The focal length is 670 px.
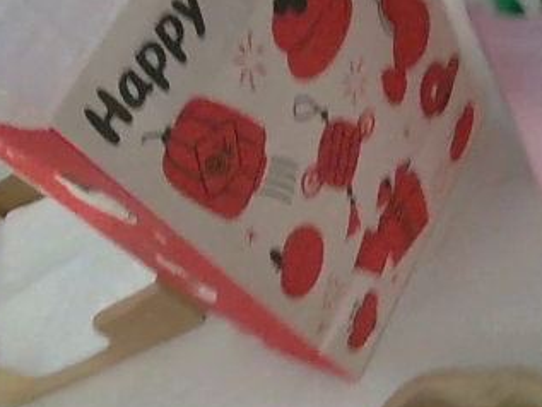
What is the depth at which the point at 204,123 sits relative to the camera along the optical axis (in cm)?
27.2

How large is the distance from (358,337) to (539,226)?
0.424ft

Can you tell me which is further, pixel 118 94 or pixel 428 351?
pixel 428 351

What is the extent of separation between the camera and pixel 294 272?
1.104ft

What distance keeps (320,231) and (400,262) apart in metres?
0.09

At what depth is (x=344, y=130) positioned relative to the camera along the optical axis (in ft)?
1.13

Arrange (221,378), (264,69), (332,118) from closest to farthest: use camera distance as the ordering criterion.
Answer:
(264,69), (332,118), (221,378)

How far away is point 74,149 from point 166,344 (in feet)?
0.99

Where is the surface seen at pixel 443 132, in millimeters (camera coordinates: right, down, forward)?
(110, -45, 425)

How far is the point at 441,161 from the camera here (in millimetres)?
430

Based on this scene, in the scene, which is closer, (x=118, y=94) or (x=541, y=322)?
(x=118, y=94)

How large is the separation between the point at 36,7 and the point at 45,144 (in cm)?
6.6

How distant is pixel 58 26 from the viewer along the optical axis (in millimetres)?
259

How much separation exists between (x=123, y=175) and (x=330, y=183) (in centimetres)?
12.9

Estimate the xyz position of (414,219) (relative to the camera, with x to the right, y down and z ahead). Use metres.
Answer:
(0.090, 0.010, 0.418)

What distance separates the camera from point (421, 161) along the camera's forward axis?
1.341ft

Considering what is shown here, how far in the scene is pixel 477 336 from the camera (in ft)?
1.25

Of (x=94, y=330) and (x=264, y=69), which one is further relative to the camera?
(x=94, y=330)

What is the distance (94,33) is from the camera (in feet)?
0.77

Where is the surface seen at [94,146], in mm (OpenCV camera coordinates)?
(-60, -19, 235)

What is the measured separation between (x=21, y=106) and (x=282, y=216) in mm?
128

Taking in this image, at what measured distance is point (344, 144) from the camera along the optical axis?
1.137ft

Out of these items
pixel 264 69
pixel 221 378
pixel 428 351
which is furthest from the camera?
pixel 221 378
